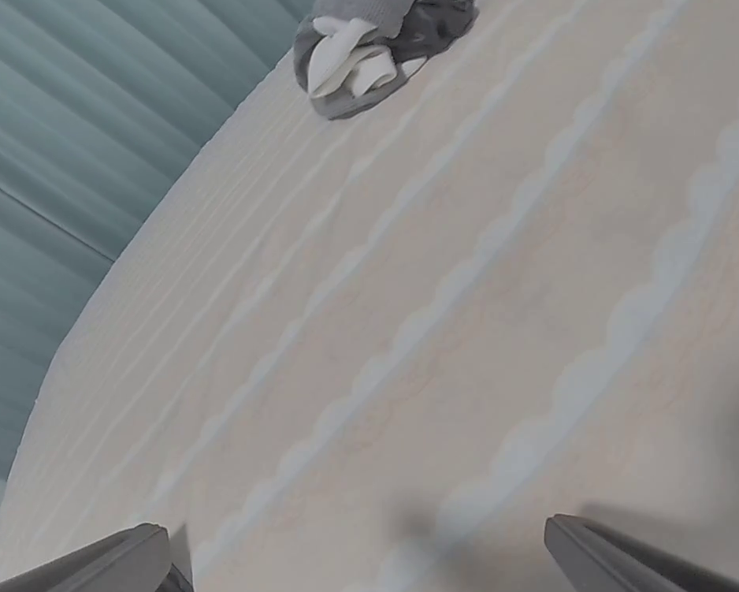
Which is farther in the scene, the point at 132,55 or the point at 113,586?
the point at 132,55

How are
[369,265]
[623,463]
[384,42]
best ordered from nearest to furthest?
[623,463], [369,265], [384,42]

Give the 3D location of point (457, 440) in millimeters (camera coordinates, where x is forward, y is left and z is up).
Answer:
(139, -32, -51)

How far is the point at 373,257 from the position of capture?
23.3 cm

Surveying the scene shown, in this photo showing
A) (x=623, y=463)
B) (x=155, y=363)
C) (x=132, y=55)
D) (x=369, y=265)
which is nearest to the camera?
(x=623, y=463)

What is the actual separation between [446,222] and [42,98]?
1.665 m

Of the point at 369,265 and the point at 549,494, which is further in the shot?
the point at 369,265

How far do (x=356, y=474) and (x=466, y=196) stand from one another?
14.5cm

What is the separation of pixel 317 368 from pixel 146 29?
5.147ft

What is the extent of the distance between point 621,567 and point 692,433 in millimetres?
51

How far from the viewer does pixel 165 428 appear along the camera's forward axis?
29.2cm

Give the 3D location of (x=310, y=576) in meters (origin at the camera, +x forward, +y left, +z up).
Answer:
(0.142, 0.023, -0.113)

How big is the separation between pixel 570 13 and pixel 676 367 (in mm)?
263

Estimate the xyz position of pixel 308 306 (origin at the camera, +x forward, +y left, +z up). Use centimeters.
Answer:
(25.0, 3.8, -0.6)

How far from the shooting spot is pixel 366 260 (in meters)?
0.236

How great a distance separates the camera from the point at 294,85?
70.9cm

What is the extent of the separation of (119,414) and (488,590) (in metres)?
0.424

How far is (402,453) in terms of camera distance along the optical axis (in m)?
0.151

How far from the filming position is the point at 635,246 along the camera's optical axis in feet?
0.434

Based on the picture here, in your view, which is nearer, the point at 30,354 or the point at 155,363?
the point at 155,363

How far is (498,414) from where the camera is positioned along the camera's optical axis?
0.134 m

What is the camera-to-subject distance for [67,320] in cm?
152.7

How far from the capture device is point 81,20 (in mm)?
1071
